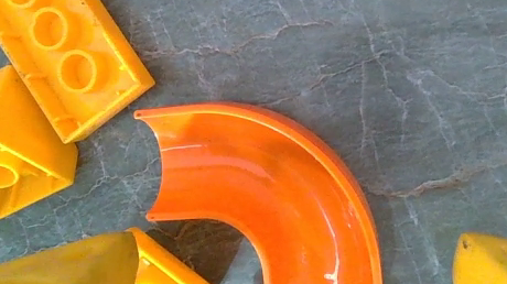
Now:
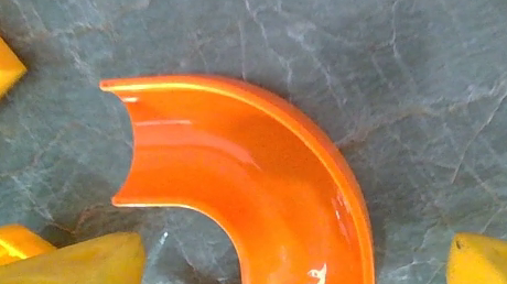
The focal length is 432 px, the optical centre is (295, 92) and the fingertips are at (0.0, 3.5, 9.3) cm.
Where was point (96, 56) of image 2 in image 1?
[220, 77]
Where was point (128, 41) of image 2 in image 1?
[253, 67]
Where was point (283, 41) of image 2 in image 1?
[402, 83]
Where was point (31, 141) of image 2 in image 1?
[145, 149]
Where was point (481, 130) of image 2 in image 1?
out of view
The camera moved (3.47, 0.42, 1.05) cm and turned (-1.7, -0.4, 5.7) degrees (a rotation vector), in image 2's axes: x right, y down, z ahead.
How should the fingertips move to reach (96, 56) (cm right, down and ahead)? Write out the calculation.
Same point in image 1: (220, 77)
Lens distortion: small
With the camera's turn undone = (220, 77) rotated by (1.7, 0.4, -5.7) degrees = (221, 72)
Parallax in x = 221 - 96 = 125 px
Pixels from centre = 221 - 295 = -74 px
Depth = (focal length * move right - pixels from centre * move ahead) / parallax = (432 * 3.47 - (-74) * 1.05) / 125 = (1499.04 - (-77.7)) / 125 = 1576.74 / 125 = 12.6 cm
Right of the camera = (x - centre x) * depth / focal length = (96 - 295) * 12.6 / 432 = -5.8 cm
Down from the camera = (y - centre y) * depth / focal length = (56 - 92) * 12.6 / 432 = -1.0 cm
From the fingertips = (right, down, depth) - fingertips = (-5.8, -1.0, 12.6) - (0.0, 3.5, 9.3) = (-5.8, -4.5, 3.3) cm
Would the fingertips close on that exact spot? no
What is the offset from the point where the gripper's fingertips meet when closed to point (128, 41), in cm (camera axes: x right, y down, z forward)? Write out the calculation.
Same point in image 1: (253, 67)
Lens distortion: small
With the camera's turn undone = (253, 67) rotated by (1.7, 0.4, -5.7) degrees = (253, 58)
Parallax in x = 253 - 128 = 125 px
Pixels from centre = 253 - 295 = -42 px
Depth = (focal length * move right - pixels from centre * move ahead) / parallax = (432 * 3.47 - (-42) * 1.05) / 125 = (1499.04 - (-44.1)) / 125 = 1543.14 / 125 = 12.3 cm
Right of the camera = (x - centre x) * depth / focal length = (128 - 295) * 12.3 / 432 = -4.8 cm
Down from the camera = (y - centre y) * depth / focal length = (41 - 92) * 12.3 / 432 = -1.5 cm
From the fingertips = (right, down, depth) - fingertips = (-4.8, -1.5, 12.3) - (0.0, 3.5, 9.3) = (-4.8, -5.0, 3.0) cm
Would the fingertips close on that exact spot? no
